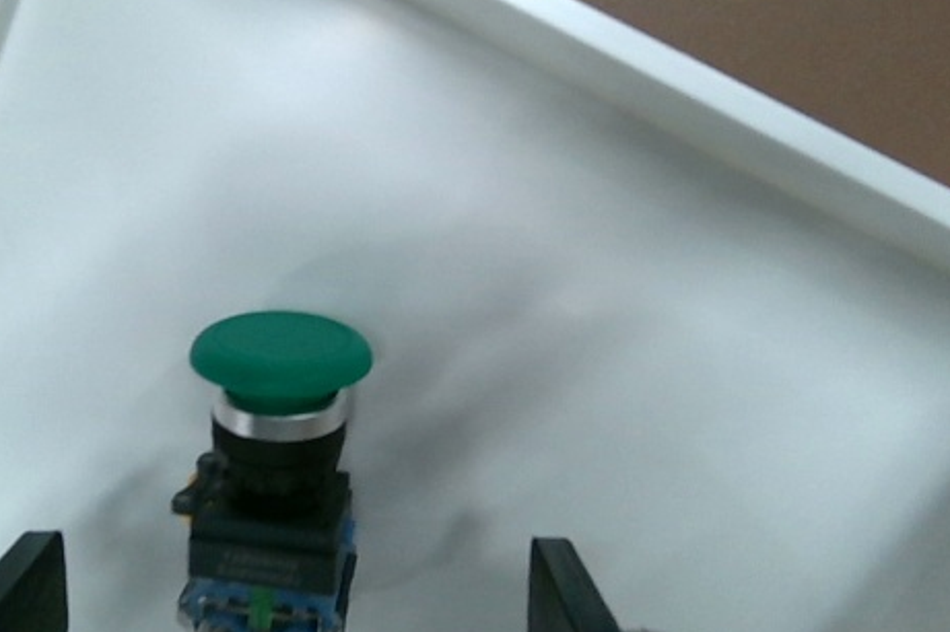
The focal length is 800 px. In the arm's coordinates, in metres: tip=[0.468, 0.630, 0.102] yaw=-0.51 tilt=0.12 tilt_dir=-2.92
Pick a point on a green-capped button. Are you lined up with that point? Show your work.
Green-capped button: at (281, 482)
Spot straight below the gripper: (308, 544)
Gap right in the picture ≈ -0.006 m
Gap up in the picture ≈ 0.014 m
Picture right, in the arm's axes = (cos(yaw), sin(yaw)) = (cos(-0.51), sin(-0.51)) = (0.873, -0.488)
Picture up, in the arm's axes = (-sin(yaw), cos(yaw)) = (0.488, 0.873)
Move = gap right × picture right + gap up × picture up = -0.006 × (0.873, -0.488) + 0.014 × (0.488, 0.873) = (0.002, 0.015) m
Target = tip + move = (0.468, 0.630) + (0.002, 0.015) = (0.470, 0.645) m
Length of the move = √(0.002² + 0.015²) = 0.015 m
Lined up (within 0.02 m)? 0.015 < 0.02, so yes
